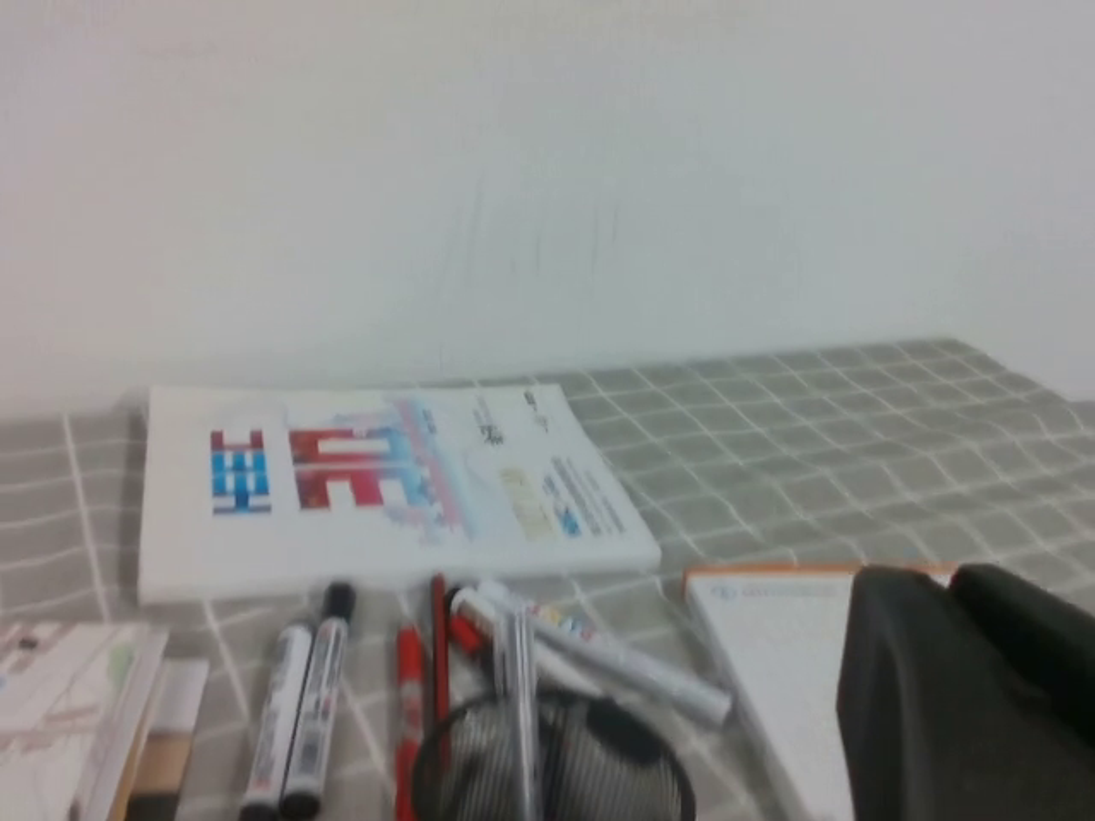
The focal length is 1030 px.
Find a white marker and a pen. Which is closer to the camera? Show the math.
White marker: pixel (686, 691), depth ≈ 50.9 cm
Pen: pixel (305, 779), depth ≈ 42.9 cm
Comparison: 42.9 < 50.9
Closer to the camera: pen
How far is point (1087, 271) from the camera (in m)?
1.04
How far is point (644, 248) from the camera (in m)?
0.82
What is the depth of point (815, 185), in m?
0.86
